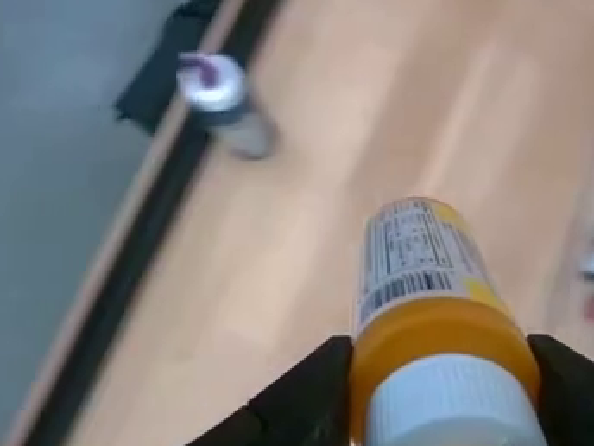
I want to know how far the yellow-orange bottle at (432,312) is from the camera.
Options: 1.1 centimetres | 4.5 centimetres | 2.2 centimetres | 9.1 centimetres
9.1 centimetres
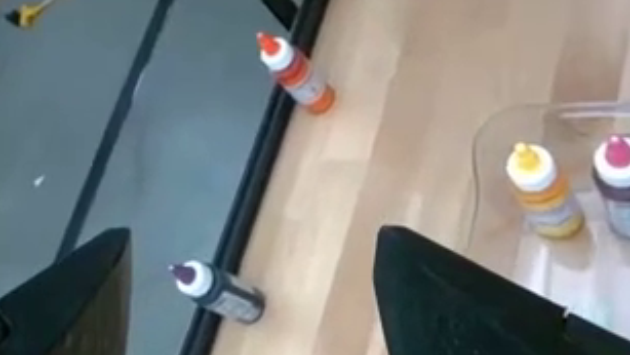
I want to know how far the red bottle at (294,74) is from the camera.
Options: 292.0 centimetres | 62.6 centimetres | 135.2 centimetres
62.6 centimetres
